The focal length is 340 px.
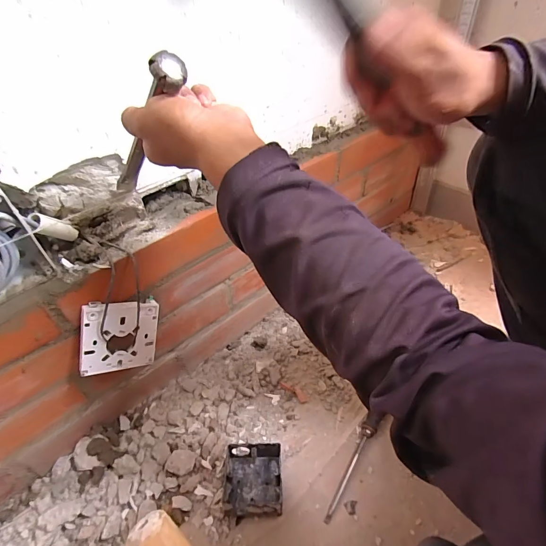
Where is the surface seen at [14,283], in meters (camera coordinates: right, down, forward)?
(-0.273, 0.011, 0.365)

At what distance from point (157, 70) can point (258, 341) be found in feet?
1.53

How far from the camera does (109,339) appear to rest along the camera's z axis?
42.2 centimetres

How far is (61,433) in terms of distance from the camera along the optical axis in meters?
0.48

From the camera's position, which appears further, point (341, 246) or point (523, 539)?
point (341, 246)

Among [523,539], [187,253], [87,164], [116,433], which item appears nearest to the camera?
[523,539]

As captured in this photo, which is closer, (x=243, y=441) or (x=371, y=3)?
(x=371, y=3)

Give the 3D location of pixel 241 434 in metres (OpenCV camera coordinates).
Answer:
(-0.047, 0.243, 0.518)

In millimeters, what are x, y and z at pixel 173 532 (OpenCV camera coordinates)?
(-64, 167, 222)

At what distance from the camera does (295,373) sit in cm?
58.1

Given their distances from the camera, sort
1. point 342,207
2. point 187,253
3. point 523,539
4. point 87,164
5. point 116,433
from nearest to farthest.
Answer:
1. point 523,539
2. point 342,207
3. point 87,164
4. point 187,253
5. point 116,433

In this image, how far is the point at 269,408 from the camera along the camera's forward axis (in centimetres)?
54.7

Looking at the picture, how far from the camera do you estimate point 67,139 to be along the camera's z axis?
1.153 feet

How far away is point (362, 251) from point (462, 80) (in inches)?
5.52

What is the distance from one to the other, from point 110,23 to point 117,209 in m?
0.19

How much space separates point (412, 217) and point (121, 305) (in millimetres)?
751

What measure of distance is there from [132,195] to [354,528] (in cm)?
49.6

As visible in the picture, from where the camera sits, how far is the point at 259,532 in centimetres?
42.7

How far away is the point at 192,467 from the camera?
481 millimetres

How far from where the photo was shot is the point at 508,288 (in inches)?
16.09

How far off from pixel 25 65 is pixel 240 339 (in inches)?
19.45

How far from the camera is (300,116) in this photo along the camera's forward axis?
1.832ft

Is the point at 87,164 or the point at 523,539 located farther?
the point at 87,164
